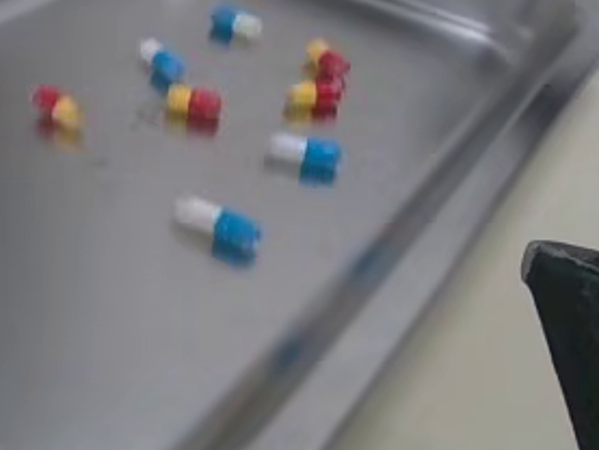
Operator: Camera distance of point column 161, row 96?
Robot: ~0.270 metres.
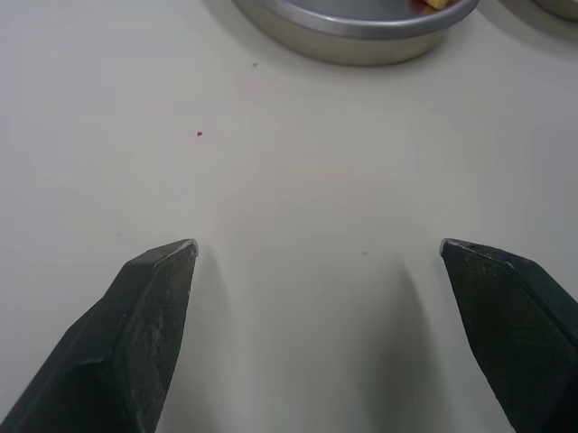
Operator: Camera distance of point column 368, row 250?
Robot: ~0.120 metres.
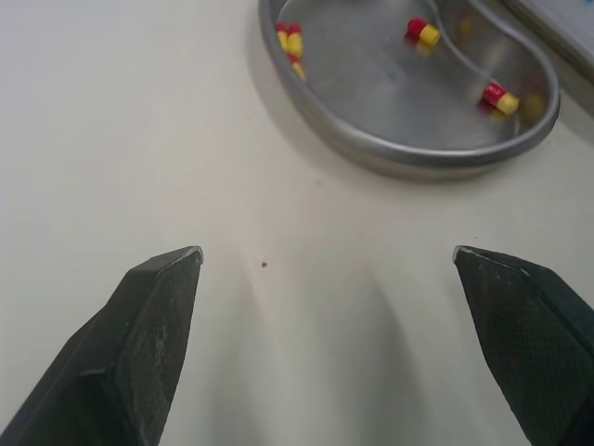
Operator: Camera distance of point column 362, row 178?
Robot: ~0.154 metres.
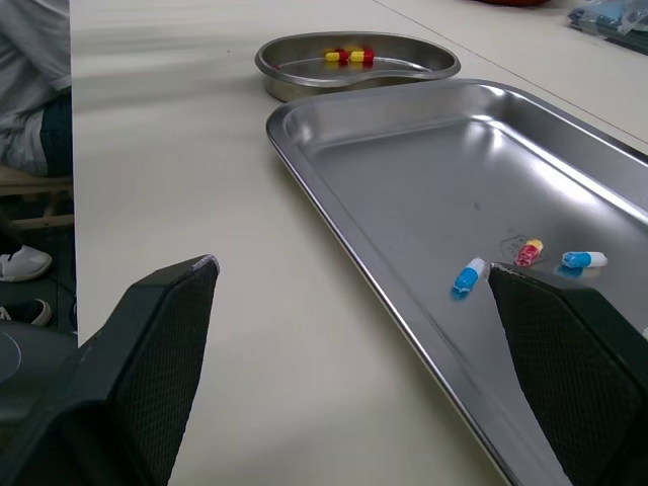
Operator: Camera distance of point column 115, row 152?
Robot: ~0.251 metres.
